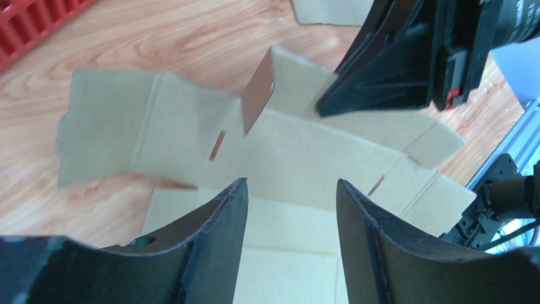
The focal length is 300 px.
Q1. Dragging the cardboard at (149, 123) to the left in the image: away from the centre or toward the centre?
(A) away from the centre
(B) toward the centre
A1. A

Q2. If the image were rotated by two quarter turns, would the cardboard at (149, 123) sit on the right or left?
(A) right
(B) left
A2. A

